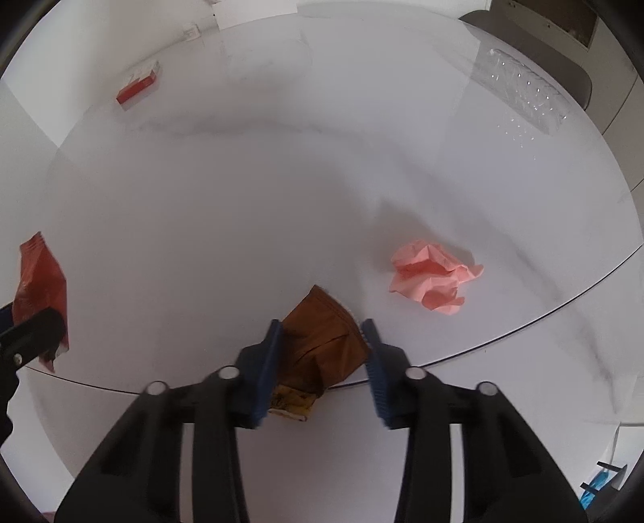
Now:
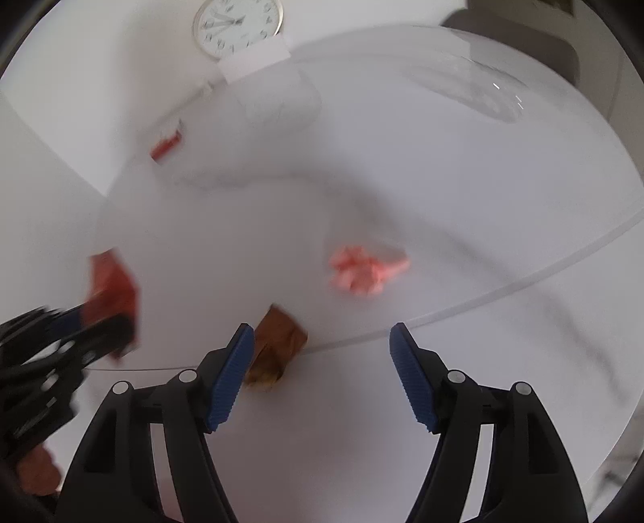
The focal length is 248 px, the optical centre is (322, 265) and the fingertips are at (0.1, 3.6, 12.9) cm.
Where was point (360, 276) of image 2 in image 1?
[447, 286]
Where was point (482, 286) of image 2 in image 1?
[541, 303]
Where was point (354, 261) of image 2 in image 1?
[432, 263]
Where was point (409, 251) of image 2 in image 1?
[476, 254]
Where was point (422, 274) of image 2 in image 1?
[493, 284]
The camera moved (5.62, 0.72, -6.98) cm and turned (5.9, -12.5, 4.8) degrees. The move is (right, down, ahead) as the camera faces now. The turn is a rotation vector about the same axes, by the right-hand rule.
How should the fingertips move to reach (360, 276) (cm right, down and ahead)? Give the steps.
In image 1: (447, 286)
Lens distortion: small
Corrected for the turn = (447, 286) rotated by (-5.9, 12.5, -4.8) degrees = (530, 303)
Disparity in x = 530 - 360 = 170 px
Pixels from centre = 530 - 322 = 208 px
Depth = (focal length * move right - pixels from centre * move ahead) / disparity = (248 * 5.62 - 208 * (-6.98)) / 170 = (1393.76 - (-1451.84)) / 170 = 2845.6 / 170 = 16.7 cm
Right of the camera = (x - centre x) * depth / focal length = (360 - 322) * 16.7 / 248 = 2.6 cm
Down from the camera = (y - centre y) * depth / focal length = (276 - 265) * 16.7 / 248 = 0.7 cm
Offset = (right, down, depth) - fingertips = (2.6, 0.7, 16.7) - (0.1, 3.6, 12.9) = (2.5, -2.9, 3.8) cm
Is that point where the fingertips would close? no
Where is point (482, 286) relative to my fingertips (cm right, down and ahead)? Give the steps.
In image 1: (541, 303)
Lens distortion: too large to triangulate
Estimated depth: about 14.7 cm
Right of the camera: about 11.3 cm
Down from the camera: about 1.5 cm
Offset = (right, down, depth) - fingertips = (11.3, 1.5, 14.7) - (0.1, 3.6, 12.9) = (11.2, -2.1, 1.8) cm
Is that point where the fingertips would close? no
